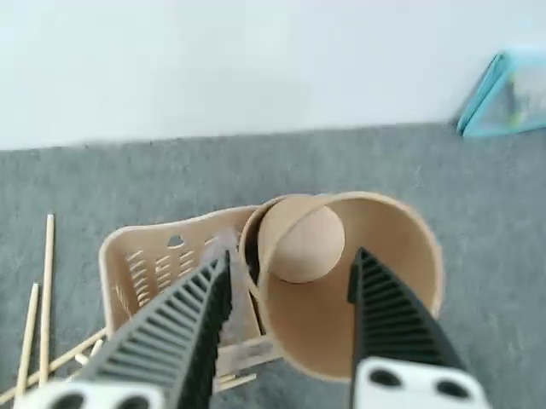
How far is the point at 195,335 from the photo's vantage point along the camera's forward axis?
0.09 metres

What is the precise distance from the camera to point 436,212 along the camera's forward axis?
1.323ft

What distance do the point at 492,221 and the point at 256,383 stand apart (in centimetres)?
29.9

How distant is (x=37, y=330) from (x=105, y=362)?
0.27m

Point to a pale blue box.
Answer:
[502,94]

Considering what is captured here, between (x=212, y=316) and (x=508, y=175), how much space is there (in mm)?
453

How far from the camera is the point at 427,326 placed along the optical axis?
0.09 m

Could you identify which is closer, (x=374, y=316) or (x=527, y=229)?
(x=374, y=316)

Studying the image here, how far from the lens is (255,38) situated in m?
0.37

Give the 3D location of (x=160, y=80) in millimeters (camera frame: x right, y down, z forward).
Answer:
(-104, -121, 387)

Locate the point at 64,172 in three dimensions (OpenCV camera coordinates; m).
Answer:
(-0.199, -0.030, 0.386)

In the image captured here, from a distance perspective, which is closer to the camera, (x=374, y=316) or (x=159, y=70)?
(x=374, y=316)

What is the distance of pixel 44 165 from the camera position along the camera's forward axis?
0.38m

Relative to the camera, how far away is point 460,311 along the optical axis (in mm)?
371

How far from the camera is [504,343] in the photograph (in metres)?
0.37

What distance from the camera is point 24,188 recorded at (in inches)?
14.70

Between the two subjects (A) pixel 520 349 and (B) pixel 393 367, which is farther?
(A) pixel 520 349

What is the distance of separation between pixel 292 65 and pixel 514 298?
326 mm
